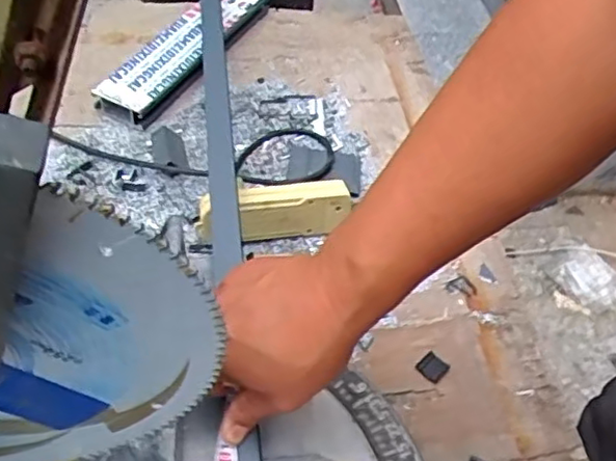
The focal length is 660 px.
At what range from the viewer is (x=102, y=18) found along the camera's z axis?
991 mm

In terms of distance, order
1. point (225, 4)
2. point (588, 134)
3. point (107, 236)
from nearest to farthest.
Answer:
point (107, 236), point (588, 134), point (225, 4)

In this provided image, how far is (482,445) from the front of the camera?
1.961 feet

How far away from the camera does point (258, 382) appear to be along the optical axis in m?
0.43

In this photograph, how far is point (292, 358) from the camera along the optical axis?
41.9 centimetres

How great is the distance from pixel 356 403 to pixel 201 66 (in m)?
0.53

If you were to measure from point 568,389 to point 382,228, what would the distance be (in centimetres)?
118.0

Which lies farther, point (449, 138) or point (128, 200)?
point (128, 200)

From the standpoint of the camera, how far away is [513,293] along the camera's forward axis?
27.50 inches

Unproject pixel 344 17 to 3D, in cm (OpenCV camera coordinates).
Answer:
(5.8, -34.0, 104.0)

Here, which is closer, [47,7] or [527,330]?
[47,7]

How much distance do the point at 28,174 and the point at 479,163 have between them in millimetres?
235

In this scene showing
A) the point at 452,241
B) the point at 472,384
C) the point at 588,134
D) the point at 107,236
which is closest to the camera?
the point at 107,236

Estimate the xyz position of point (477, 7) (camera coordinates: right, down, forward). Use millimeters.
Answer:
(576, -758, 2213)

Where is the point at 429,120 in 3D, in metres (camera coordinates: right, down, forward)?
(0.071, -0.064, 0.382)

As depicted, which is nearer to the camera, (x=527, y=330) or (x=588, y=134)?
(x=588, y=134)

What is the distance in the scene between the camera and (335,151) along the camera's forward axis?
82.0 centimetres

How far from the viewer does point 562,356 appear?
1456 mm

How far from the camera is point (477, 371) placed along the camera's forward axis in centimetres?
64.6

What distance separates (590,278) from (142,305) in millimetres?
1507

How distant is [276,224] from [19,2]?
0.49m

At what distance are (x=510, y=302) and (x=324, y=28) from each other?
546mm

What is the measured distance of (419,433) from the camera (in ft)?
1.99
